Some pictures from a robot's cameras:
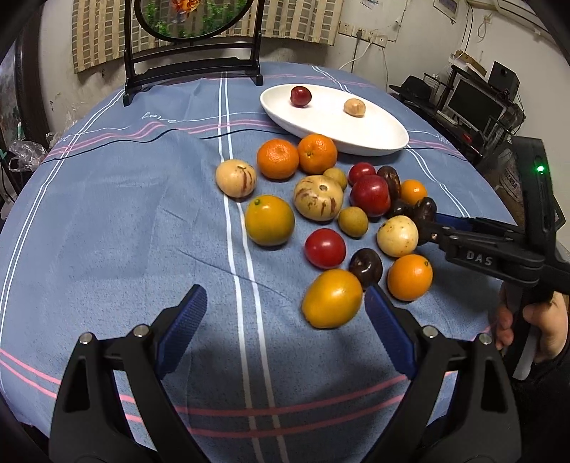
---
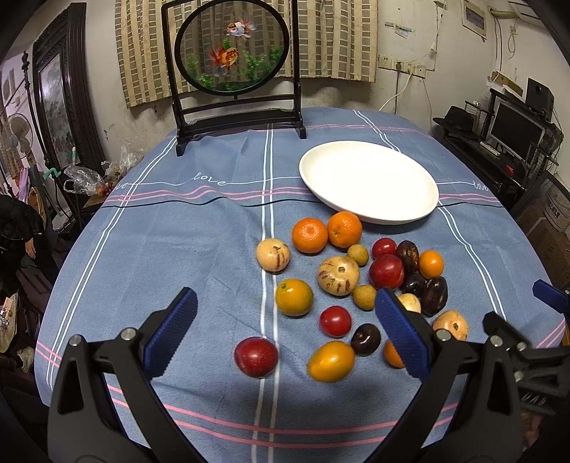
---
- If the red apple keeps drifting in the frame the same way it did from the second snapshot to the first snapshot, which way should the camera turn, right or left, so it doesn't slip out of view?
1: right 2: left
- 1
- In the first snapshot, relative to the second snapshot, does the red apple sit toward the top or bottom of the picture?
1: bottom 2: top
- 2
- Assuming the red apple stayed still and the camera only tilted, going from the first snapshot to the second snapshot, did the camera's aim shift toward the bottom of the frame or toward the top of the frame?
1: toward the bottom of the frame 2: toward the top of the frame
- 2
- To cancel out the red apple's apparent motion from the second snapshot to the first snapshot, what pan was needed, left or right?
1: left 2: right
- 2
